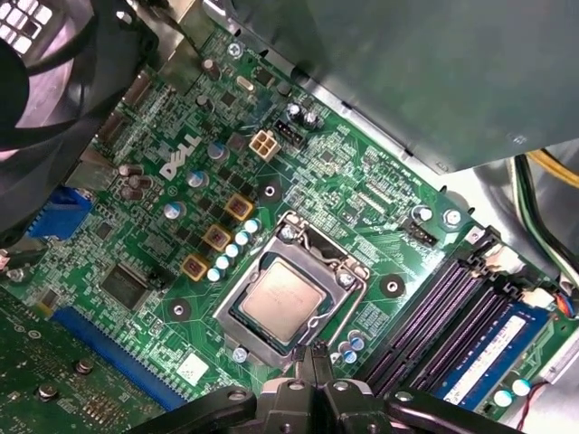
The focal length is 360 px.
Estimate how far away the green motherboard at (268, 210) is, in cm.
18.1
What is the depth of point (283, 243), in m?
0.172
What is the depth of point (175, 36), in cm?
14.7
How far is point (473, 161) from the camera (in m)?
0.139
